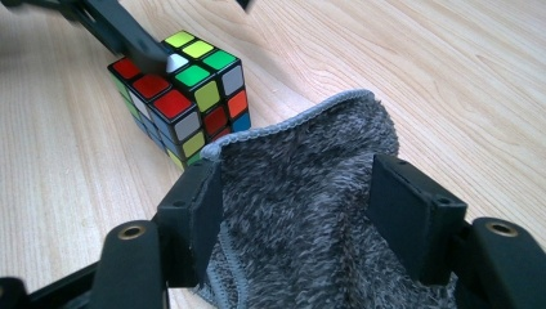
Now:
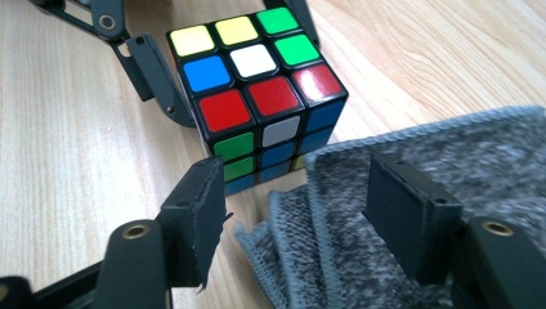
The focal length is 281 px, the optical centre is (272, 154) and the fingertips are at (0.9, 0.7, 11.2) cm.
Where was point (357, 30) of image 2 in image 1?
[272, 60]
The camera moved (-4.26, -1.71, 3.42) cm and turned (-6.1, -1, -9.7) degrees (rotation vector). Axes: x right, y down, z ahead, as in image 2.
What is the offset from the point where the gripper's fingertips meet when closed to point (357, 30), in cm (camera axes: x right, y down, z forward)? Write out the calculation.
In image 1: (272, 60)
Lens distortion: small
Without the rotation = (272, 60) rotated by (6.1, 1, 9.7) degrees = (296, 27)
Shift in x = 296 - 357 = -61 px
Pixels from centre = 296 - 272 = 24 px
Depth = (focal length * move right - pixels from centre * move ahead) / shift = (281 * (-4.26) - 24 * 3.42) / (-61) = (-1197.06 - 82.08) / (-61) = -1279.14 / (-61) = 21.0 cm
Right of the camera = (x - centre x) * depth / focal length = (357 - 272) * 21.0 / 281 = 6.4 cm
Down from the camera = (y - centre y) * depth / focal length = (30 - 154) * 21.0 / 281 = -9.3 cm
Offset = (right, down, depth) - fingertips = (6.4, -9.3, 21.0) - (0.9, 0.7, 11.2) = (5.5, -10.0, 9.8) cm
Between the fingers? no
